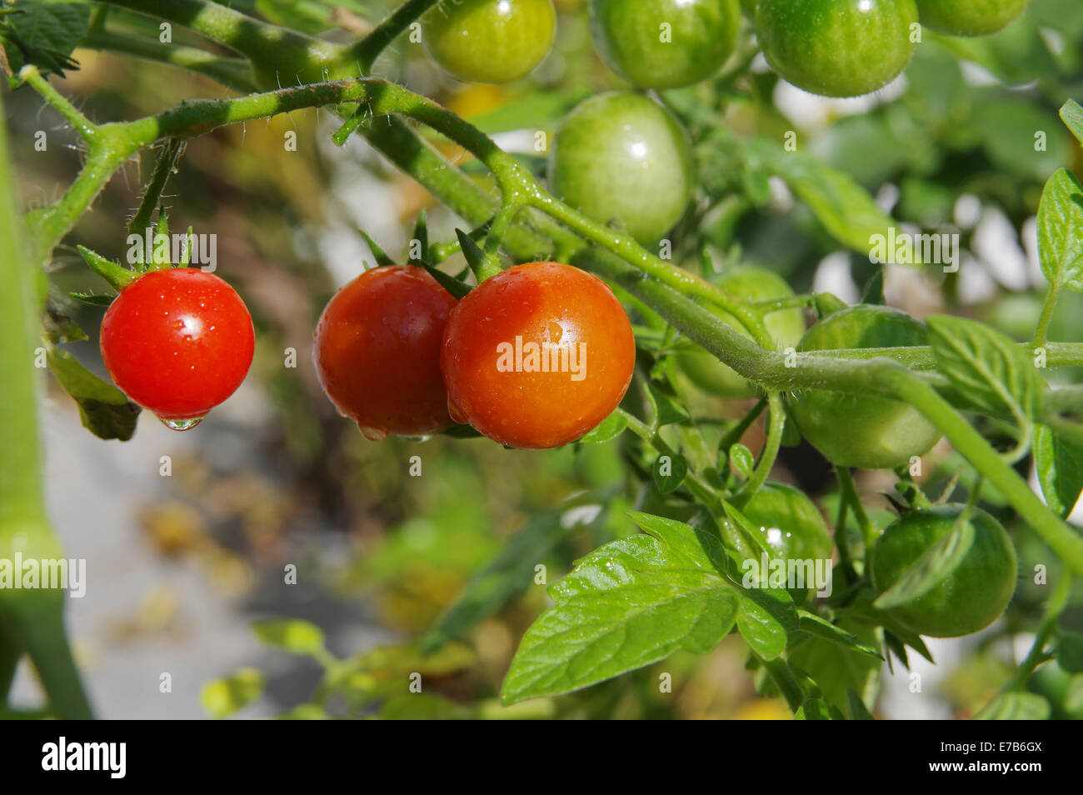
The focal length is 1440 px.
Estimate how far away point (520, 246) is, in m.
0.255
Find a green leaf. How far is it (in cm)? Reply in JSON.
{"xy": [626, 611], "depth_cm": 20.7}
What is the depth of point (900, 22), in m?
0.243
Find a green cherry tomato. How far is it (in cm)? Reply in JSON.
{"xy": [863, 412], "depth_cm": 22.8}
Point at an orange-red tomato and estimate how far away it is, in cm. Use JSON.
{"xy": [538, 355], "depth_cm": 21.1}
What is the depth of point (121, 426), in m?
0.235
